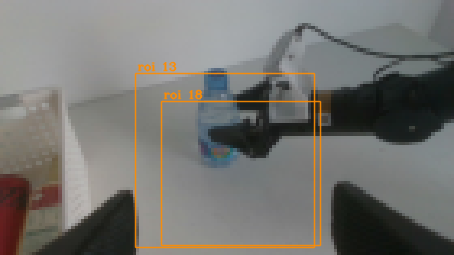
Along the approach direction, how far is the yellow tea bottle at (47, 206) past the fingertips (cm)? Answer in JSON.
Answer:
{"estimate_cm": 21.3}
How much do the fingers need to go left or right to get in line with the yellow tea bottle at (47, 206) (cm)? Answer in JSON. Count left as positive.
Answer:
{"left_cm": 20.9}
